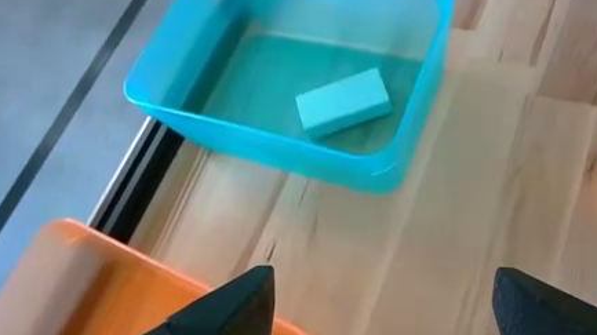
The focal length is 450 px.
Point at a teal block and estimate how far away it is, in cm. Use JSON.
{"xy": [342, 101], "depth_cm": 30.2}
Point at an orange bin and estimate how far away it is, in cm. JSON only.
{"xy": [88, 303], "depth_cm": 30.1}
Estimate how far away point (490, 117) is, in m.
0.293
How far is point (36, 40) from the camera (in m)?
1.911
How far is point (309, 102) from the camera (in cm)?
30.7
